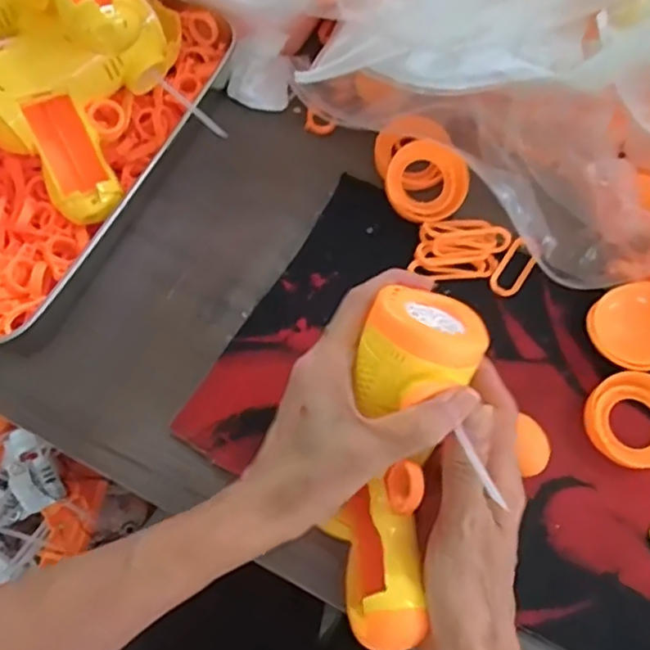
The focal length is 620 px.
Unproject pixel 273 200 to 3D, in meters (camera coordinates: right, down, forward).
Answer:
(-0.039, -0.092, 0.464)

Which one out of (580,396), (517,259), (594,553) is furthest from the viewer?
(517,259)

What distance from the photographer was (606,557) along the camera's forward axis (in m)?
0.36

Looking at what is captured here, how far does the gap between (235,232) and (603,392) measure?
27.3 cm

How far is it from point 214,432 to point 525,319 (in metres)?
0.22

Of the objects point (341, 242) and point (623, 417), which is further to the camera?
point (341, 242)

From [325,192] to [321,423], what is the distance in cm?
22.9

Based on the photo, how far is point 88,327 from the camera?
1.383 feet

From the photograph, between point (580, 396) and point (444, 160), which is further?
point (444, 160)

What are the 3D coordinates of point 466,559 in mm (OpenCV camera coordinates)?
(61, 101, 268)

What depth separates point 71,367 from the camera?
1.344 feet

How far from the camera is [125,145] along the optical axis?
0.45m

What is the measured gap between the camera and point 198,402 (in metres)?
0.40

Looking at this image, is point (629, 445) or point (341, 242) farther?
point (341, 242)

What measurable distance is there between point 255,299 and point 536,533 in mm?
232

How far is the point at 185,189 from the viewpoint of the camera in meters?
0.47

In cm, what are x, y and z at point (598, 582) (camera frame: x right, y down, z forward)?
(15.7, 14.8, 36.0)

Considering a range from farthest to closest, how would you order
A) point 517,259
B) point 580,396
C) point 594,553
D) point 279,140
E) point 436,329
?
point 279,140 → point 517,259 → point 580,396 → point 594,553 → point 436,329

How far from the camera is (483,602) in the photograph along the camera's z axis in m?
0.27

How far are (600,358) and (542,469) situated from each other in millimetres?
87

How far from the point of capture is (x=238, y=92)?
500 mm

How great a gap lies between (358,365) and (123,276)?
21.6 centimetres

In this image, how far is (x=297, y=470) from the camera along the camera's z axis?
0.29 m
